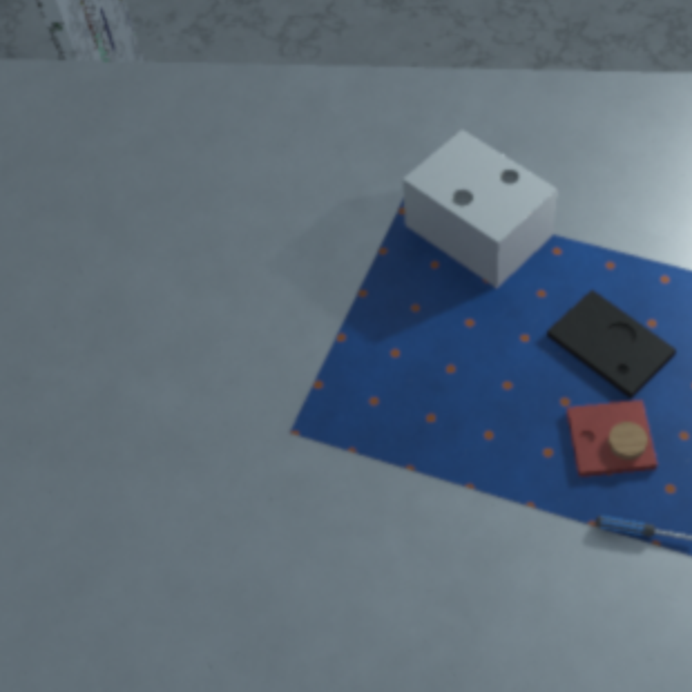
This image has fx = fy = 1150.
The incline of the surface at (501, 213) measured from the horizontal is 0 deg.
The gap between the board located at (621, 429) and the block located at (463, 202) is 16.0 cm.
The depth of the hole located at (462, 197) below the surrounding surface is 1.2 cm.
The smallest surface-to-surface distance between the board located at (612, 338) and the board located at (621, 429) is 0.7 cm.
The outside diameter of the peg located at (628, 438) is 3.5 cm.
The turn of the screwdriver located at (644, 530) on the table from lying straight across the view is 14 deg.
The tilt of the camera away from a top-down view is 34 deg.
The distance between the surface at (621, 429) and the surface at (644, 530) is 9.8 cm.
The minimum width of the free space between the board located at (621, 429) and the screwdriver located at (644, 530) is 4.3 cm.
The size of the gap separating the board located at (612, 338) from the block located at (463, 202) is 7.6 cm.
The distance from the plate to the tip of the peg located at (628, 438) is 0.9 cm.
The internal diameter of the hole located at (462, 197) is 2.2 cm.
